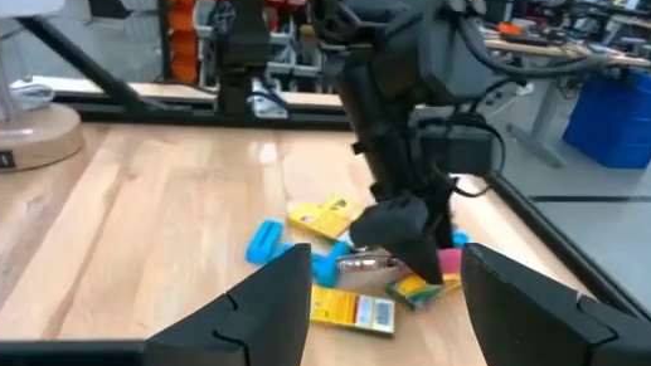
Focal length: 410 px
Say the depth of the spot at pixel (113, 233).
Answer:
40.8 centimeters
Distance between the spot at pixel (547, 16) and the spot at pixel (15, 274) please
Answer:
359.8 centimeters
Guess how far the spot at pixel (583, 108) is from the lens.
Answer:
299.5 centimeters
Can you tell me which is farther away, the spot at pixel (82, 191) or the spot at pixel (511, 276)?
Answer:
the spot at pixel (82, 191)
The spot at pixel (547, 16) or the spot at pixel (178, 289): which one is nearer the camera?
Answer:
the spot at pixel (178, 289)
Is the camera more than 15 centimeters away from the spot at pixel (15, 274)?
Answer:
yes
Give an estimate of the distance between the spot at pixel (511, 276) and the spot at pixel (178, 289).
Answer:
32.9 centimeters
